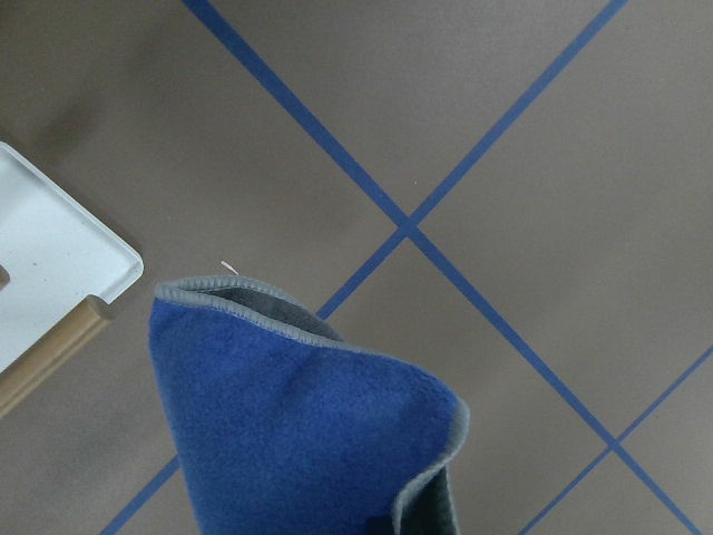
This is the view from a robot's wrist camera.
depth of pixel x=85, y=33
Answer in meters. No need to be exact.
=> Around 0.27 m.
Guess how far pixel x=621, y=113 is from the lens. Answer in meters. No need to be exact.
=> 0.40 m.
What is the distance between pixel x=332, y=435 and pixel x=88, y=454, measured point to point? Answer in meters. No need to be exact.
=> 0.27 m or so.
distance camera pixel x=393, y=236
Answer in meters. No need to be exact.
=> That's 0.38 m.
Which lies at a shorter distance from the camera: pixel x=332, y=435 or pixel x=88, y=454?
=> Pixel x=332, y=435 is closer to the camera.
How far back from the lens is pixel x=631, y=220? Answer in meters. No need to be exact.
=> Pixel x=631, y=220 sits about 0.45 m away.
